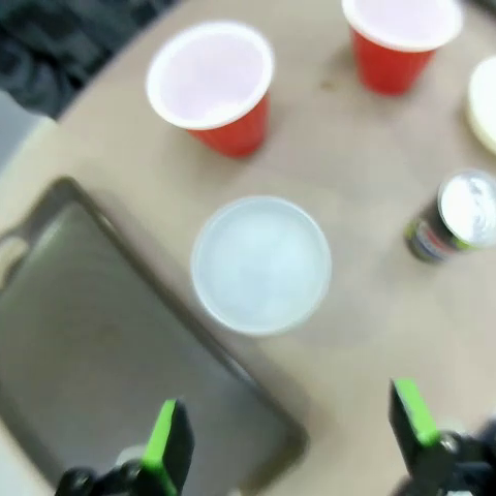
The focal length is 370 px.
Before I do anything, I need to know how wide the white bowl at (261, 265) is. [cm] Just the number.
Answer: 11.5
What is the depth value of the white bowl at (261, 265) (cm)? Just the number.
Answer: 34.7
